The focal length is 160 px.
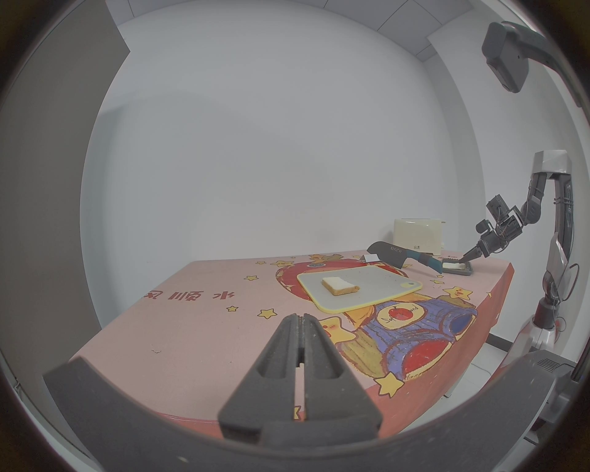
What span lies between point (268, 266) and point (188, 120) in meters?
0.73

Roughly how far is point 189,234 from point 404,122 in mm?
1436

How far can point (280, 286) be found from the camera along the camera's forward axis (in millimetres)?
359

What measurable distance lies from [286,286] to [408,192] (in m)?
0.97

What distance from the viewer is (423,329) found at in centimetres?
16.7

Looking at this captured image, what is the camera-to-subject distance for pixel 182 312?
0.723 ft

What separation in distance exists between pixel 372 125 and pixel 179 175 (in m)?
1.03

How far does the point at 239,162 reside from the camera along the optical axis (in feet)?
2.00

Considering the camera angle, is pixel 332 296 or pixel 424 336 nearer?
pixel 424 336

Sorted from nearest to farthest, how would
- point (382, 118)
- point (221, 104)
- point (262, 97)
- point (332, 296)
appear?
point (332, 296), point (221, 104), point (262, 97), point (382, 118)

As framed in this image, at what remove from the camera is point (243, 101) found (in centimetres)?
57.8

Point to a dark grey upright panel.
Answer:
(49, 184)

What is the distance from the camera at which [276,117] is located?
62.8 cm

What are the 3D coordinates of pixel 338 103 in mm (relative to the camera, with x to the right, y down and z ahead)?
(221, -728, 698)

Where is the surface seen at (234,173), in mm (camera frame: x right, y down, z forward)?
(-262, -263, 608)

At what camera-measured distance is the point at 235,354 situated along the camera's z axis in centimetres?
15.0

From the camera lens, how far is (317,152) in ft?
2.28

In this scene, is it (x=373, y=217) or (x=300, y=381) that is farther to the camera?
(x=373, y=217)
